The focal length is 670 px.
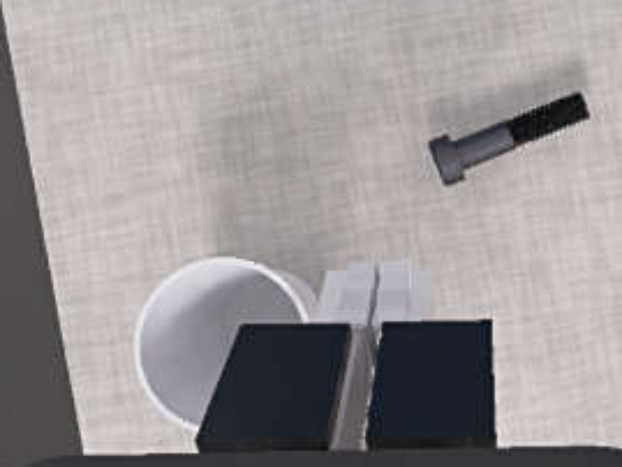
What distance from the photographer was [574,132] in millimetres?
406

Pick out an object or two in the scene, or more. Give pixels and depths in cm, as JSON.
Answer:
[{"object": "bolt", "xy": [505, 137], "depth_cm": 39.1}, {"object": "cup", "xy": [206, 327], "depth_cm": 43.0}]

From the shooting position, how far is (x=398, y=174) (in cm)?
43.0

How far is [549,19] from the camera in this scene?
0.407 metres

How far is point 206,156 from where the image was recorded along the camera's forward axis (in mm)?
456

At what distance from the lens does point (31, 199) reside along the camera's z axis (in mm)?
1520

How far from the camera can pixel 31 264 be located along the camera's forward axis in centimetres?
152.2

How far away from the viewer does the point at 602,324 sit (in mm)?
405
